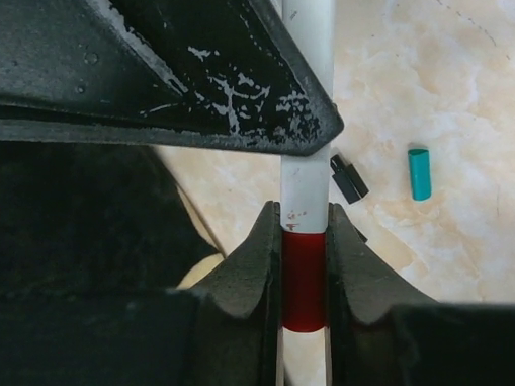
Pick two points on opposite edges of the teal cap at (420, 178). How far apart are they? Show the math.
Real span: about 3.2 cm
Endpoints: (418, 148), (422, 200)
Span in the image = sqrt((422 - 418)^2 + (200 - 148)^2) = 52 px
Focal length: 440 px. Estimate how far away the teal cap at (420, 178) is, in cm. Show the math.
Distance = focal length * real span / span in the image = 440 * 3.2 / 52 = 27.1 cm
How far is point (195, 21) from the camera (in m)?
0.08
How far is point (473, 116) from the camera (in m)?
0.24
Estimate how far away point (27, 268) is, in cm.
31.4
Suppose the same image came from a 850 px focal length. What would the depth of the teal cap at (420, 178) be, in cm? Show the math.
Distance = focal length * real span / span in the image = 850 * 3.2 / 52 = 52.3 cm
